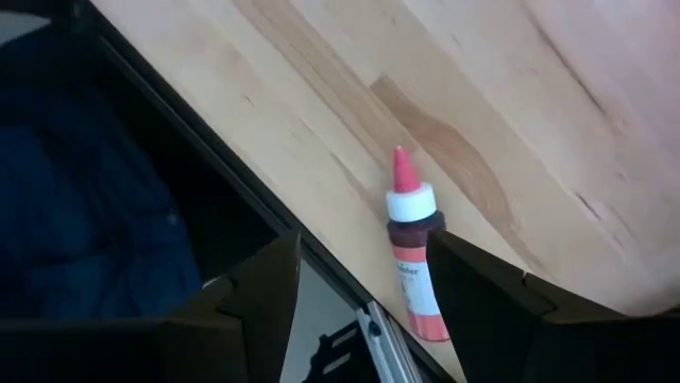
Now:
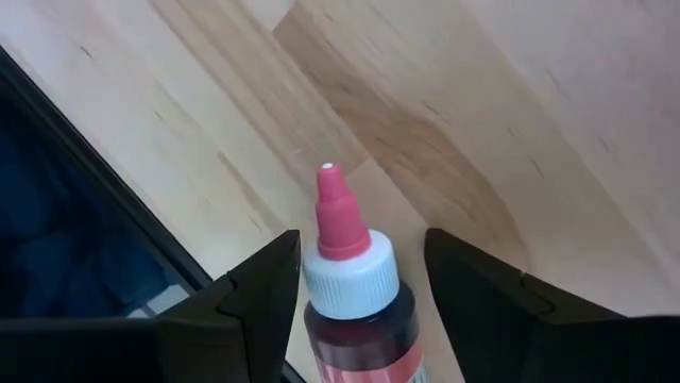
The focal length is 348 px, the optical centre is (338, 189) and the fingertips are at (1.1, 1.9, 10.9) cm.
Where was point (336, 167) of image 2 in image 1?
[403, 149]
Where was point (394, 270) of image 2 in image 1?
[433, 198]
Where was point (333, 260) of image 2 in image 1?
[402, 194]
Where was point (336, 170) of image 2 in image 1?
[403, 151]
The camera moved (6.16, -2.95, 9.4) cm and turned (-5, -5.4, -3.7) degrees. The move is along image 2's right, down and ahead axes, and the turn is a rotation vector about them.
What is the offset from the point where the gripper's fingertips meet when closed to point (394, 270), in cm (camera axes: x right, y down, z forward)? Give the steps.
Match in image 1: (433, 198)
Lens distortion: small
Corrected for the turn = (433, 198) rotated by (5, 5.4, 3.7) degrees = (470, 175)
Shift in y = 175 − 270 = -95 px
Pixels from centre = 175 − 189 = -14 px
Depth = (focal length × move down − pixels from centre × move ahead) / shift = (348 × (-2.95) − (-14) × 9.4) / (-95) = (-1026.6 − (-131.6)) / (-95) = -895 / (-95) = 9.4 cm
Right of the camera = (x − centre x) × depth / focal length = (394 − 338) × 9.4 / 348 = 1.5 cm
Down from the camera = (y − centre y) × depth / focal length = (270 − 189) × 9.4 / 348 = 2.2 cm
From the fingertips = (right, down, depth) − fingertips = (1.5, 2.2, 9.4) − (1.1, 1.9, 10.9) = (0.4, 0.3, -1.5) cm
Between the fingers? yes
